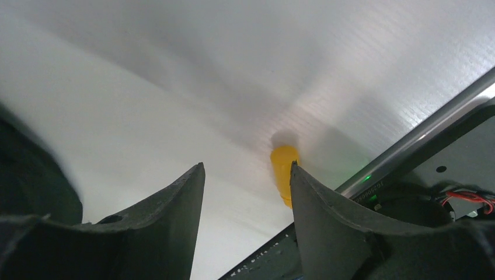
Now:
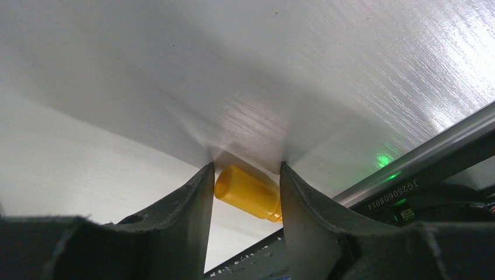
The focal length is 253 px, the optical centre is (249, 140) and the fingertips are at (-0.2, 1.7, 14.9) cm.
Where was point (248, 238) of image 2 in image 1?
[260, 236]
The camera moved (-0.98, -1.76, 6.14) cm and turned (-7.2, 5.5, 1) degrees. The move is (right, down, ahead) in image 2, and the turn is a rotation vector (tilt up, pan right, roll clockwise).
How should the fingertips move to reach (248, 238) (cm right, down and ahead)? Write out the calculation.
Match in image 1: (260, 236)
Lens distortion: small
Corrected for the turn = (260, 236) rotated by (7.2, -5.5, -1) degrees = (237, 201)
Shift in y = 201 − 238 = -37 px
Pixels from centre = 201 − 140 = 61 px
Depth = (focal length × move down − pixels from centre × move ahead) ÷ shift = (253 × (-1.76) − 61 × 6.14) ÷ (-37) = (-445.28 − 374.54) ÷ (-37) = -819.82 ÷ (-37) = 22.2 cm
Right of the camera = (x − centre x) × depth ÷ focal length = (248 − 249) × 22.2 ÷ 253 = -0.1 cm
Down from the camera = (y − centre y) × depth ÷ focal length = (238 − 140) × 22.2 ÷ 253 = 8.6 cm
Offset = (right, down, depth) − fingertips = (-0.1, 8.6, 22.2) − (-0.2, 1.7, 14.9) = (0.1, 6.9, 7.3) cm
Is that point where the fingertips would close? no
